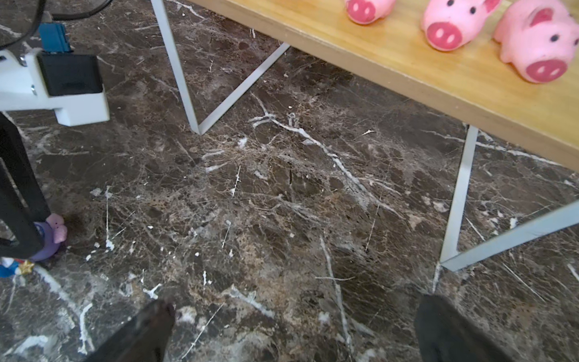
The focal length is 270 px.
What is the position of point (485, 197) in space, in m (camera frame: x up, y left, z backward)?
(-0.016, -0.215, -0.290)

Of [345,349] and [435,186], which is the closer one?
[345,349]

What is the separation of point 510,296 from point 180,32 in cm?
50.0

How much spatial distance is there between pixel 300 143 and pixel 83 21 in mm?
381

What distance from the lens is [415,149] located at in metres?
0.316

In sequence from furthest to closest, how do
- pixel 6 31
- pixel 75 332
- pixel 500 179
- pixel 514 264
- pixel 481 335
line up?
pixel 6 31
pixel 500 179
pixel 514 264
pixel 75 332
pixel 481 335

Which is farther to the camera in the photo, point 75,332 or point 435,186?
point 435,186

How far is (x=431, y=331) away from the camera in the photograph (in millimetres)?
89

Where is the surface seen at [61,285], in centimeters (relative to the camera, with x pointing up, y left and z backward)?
(-7.8, 18.4, -22.8)

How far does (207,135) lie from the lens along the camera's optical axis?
12.08 inches

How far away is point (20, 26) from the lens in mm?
377

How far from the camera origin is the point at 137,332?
0.081 meters

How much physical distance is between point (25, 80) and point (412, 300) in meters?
0.321

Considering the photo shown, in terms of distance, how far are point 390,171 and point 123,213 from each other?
276mm

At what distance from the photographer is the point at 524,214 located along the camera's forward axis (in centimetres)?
28.2

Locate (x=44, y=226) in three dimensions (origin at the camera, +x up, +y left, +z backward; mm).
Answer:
(-33, 198, -225)

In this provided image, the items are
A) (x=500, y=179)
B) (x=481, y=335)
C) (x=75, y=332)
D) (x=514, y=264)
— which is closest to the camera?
(x=481, y=335)

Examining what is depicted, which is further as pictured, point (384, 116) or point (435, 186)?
point (384, 116)

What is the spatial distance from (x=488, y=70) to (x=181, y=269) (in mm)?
257

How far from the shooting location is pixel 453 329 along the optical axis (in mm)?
78

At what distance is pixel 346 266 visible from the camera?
247 mm

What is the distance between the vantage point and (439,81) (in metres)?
0.131

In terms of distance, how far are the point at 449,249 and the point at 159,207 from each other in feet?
0.924
